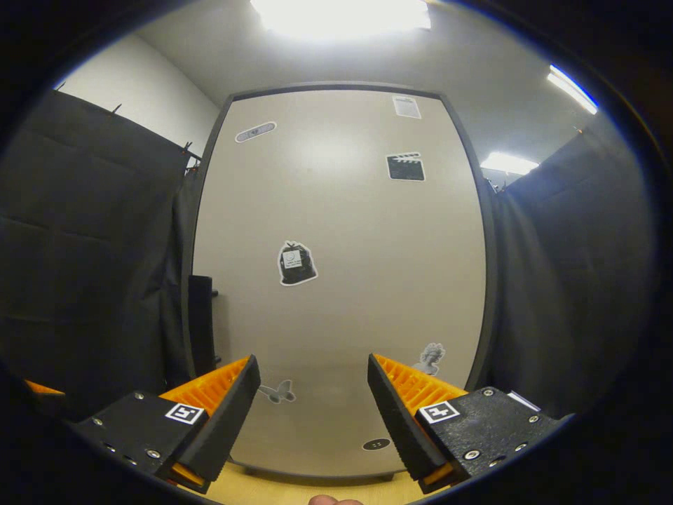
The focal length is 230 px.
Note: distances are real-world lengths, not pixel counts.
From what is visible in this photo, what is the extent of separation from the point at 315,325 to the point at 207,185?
0.834 ft

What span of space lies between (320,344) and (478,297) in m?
0.201

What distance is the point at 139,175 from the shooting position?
0.649 meters

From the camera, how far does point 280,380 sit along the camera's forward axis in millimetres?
229

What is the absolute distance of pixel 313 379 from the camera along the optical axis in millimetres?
229

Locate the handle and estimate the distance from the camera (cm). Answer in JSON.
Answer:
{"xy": [202, 325], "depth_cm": 19.4}

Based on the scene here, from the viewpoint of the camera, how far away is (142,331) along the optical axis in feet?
1.868

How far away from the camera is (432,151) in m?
0.253

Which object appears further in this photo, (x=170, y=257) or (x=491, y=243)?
(x=170, y=257)

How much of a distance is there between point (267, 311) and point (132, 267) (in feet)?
2.598

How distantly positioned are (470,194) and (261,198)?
26.5 cm

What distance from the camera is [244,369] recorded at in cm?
11.9

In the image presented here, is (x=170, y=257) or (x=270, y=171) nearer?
(x=270, y=171)

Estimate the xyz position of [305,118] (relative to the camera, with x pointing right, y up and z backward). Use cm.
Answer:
(-3.9, 22.2, -26.9)

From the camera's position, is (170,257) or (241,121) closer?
(241,121)

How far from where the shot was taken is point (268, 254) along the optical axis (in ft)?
0.810

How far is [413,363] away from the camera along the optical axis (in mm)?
227

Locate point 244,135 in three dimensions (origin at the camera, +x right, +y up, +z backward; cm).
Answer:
(-13.1, 19.9, -27.0)
